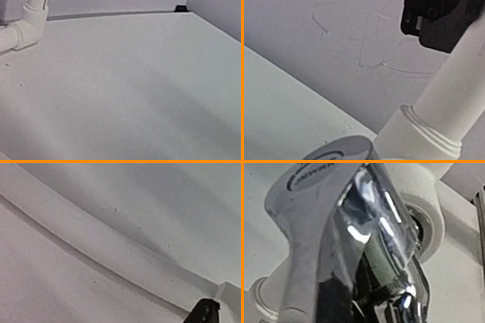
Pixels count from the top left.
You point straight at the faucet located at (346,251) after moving 1cm to the right and 3cm up.
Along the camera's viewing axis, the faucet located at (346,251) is 8cm out.
